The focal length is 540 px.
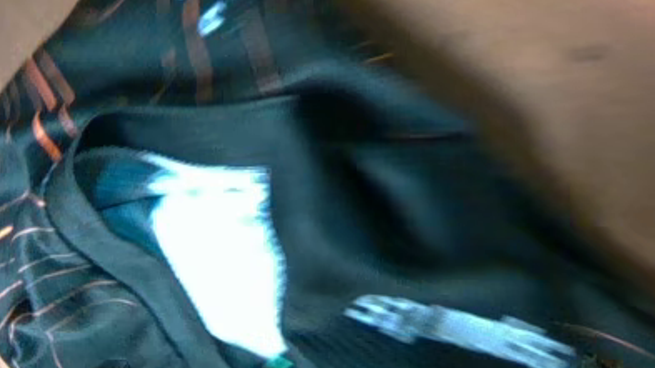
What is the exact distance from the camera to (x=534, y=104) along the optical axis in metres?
0.16

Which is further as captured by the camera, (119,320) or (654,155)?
(119,320)

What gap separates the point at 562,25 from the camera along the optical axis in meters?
0.15

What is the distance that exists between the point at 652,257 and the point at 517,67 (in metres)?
0.07

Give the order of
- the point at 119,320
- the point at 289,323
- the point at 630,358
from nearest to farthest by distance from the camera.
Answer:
the point at 630,358 < the point at 289,323 < the point at 119,320

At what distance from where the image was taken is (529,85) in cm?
15.7

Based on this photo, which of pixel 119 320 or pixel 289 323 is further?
pixel 119 320

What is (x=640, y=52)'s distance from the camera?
0.479 feet

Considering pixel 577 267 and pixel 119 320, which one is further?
pixel 119 320

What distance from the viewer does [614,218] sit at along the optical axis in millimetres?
147

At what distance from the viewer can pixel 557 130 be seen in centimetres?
15.4

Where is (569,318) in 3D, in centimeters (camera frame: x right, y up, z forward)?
(6.4, -3.6, 13.8)

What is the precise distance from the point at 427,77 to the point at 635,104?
59mm

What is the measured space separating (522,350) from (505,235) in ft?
0.10

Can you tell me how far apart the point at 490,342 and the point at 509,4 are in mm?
98

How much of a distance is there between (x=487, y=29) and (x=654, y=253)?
0.262 feet

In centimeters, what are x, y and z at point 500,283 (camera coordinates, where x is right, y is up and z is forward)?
(4.6, -2.7, 14.0)

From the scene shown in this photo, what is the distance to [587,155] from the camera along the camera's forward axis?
0.493ft

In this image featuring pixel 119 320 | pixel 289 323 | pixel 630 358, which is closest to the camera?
pixel 630 358

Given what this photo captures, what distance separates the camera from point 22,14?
23.3 cm

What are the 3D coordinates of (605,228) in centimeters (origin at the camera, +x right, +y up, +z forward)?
(7.8, -1.3, 14.8)

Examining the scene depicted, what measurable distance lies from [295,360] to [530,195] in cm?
8.5

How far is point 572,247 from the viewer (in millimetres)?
150
